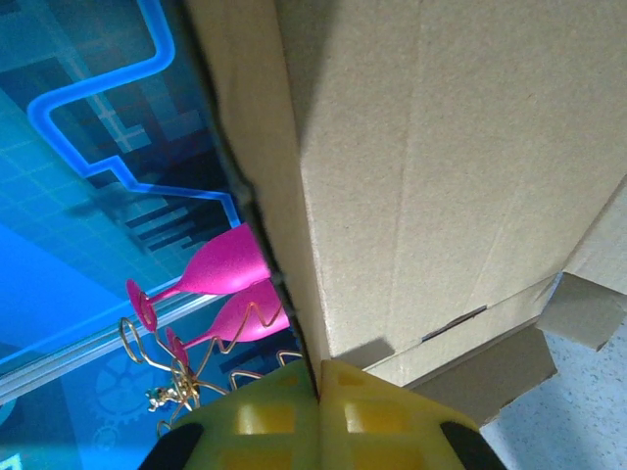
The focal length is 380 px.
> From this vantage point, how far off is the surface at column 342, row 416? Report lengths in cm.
7
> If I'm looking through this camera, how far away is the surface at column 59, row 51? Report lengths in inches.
13
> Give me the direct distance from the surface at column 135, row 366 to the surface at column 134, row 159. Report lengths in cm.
52
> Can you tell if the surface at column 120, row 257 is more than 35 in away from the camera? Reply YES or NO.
NO
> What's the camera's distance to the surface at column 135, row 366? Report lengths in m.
0.80
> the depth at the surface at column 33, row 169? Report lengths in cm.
41
